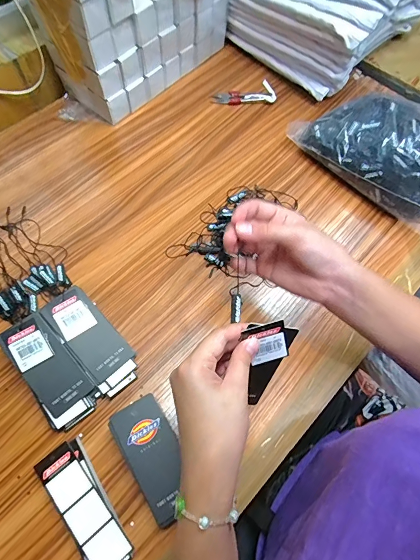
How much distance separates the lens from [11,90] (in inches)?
20.98

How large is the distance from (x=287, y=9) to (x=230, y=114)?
0.161 meters

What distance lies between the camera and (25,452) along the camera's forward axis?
1.187 ft

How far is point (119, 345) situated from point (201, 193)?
24.3cm

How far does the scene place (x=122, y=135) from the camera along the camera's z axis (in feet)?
1.828

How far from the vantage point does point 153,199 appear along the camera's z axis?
1.631 feet

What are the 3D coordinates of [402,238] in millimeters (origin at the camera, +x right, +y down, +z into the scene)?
(269, -58, 486)

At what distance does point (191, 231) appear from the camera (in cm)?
47.9

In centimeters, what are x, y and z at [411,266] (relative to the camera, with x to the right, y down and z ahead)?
(27.2, -1.8, 46.9)

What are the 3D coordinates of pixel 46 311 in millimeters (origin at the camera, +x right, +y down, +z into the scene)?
(-184, 36, 391)

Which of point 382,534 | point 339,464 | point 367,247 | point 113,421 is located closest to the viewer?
point 382,534

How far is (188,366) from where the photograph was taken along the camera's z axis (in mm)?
266

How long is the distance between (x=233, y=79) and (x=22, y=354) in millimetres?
546

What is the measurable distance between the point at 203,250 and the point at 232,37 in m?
0.433

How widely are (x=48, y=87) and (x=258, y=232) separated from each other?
19.69 inches

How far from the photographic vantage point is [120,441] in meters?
0.348

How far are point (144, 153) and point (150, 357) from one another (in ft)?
1.047

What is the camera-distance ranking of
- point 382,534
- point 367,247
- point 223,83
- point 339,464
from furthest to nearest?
point 223,83, point 367,247, point 339,464, point 382,534

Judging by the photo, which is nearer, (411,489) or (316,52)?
(411,489)

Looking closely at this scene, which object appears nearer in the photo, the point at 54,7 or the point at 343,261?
the point at 343,261

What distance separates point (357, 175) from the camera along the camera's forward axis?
0.489 meters

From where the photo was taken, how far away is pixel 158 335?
0.418 meters

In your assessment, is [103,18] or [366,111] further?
[366,111]
